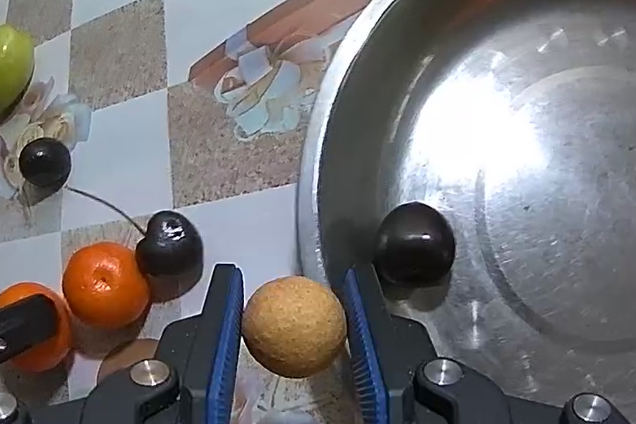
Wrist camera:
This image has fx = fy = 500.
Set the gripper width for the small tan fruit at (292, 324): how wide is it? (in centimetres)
2.5cm or so.

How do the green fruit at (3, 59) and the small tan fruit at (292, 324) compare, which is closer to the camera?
The small tan fruit, by the look of it.

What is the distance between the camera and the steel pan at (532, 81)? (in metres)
Maybe 0.188m.

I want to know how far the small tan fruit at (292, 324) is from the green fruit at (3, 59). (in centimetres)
Approximately 23.5cm.

